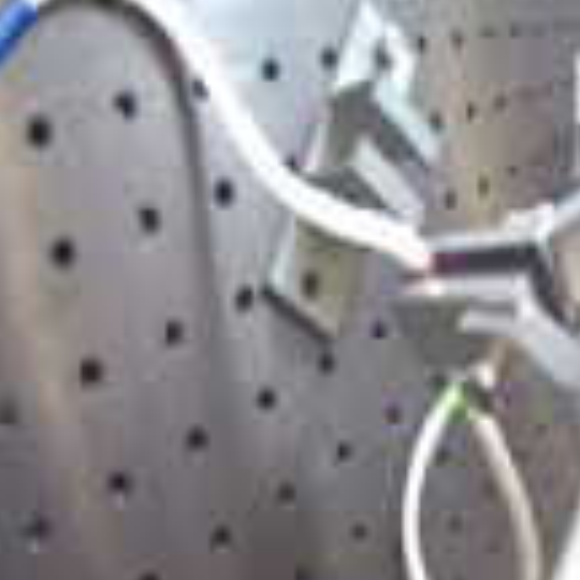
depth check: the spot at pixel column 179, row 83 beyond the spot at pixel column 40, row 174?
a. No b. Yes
b
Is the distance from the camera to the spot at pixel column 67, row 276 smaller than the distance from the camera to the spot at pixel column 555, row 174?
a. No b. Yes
b
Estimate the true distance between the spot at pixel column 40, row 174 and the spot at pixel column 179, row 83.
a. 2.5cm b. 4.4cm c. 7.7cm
b
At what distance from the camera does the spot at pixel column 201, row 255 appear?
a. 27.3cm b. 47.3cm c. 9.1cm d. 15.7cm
d
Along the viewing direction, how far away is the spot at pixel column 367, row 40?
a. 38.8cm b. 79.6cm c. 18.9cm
c
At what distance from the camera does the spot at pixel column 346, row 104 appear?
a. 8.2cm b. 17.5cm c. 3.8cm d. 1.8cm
b
